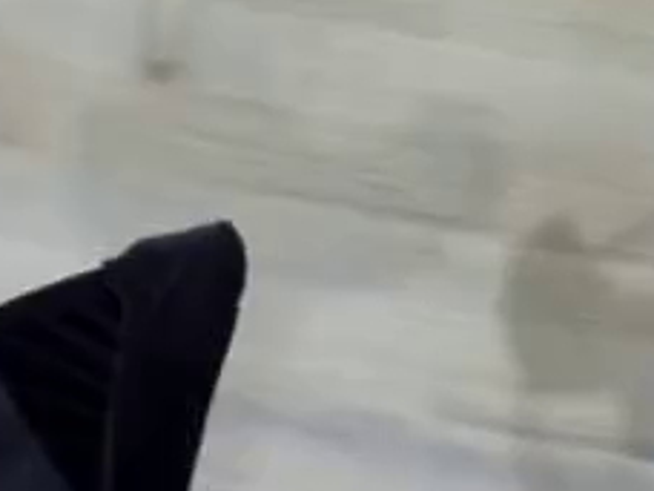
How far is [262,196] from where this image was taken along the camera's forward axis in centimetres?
52.5

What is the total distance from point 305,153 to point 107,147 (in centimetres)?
10.2

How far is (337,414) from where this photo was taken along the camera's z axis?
0.517 m

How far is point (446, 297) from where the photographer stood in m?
0.503

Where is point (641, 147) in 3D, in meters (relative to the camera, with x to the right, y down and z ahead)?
(0.147, -0.046, 0.478)

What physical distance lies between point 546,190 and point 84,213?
23.2 cm

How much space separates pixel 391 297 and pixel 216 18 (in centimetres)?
16.4

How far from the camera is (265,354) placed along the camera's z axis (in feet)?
1.725

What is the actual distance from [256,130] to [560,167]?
5.94 inches

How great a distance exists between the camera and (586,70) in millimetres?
484

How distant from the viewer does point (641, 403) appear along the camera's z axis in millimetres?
479

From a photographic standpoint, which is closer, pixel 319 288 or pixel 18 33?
pixel 319 288

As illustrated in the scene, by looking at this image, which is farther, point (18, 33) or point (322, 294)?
point (18, 33)

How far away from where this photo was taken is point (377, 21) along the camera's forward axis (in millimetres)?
510

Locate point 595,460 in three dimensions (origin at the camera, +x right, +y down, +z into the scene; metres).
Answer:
(0.125, 0.100, 0.485)

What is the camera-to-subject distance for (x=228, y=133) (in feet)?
1.738

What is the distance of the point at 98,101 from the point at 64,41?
0.120 ft

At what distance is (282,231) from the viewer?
1.716 ft

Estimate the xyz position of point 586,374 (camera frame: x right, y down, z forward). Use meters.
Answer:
(0.122, 0.061, 0.486)

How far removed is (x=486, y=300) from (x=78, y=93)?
0.758 feet
